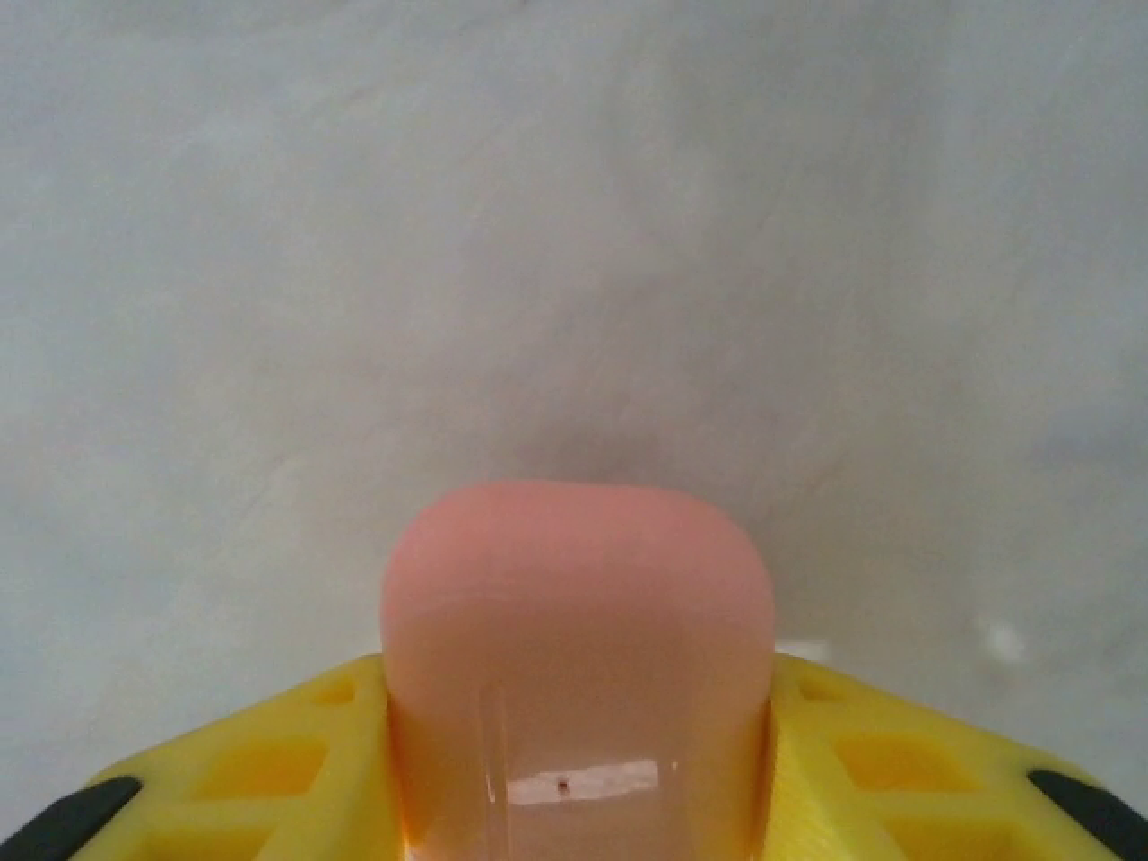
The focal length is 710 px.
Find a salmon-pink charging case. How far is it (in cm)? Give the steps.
Position in the image: (580, 628)
Endpoints: (386, 671), (770, 671)
Span in pixels = 770 - 386 = 384 px
Actual span ~ 4.2 cm
Distance from the camera = focal length * actual span / span in pixels = 710 * 4.2 / 384 = 7.8 cm
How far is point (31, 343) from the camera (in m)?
0.117
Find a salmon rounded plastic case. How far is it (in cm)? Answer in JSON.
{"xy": [580, 695], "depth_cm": 7.4}
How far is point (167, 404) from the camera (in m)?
0.114
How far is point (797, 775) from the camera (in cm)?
6.3
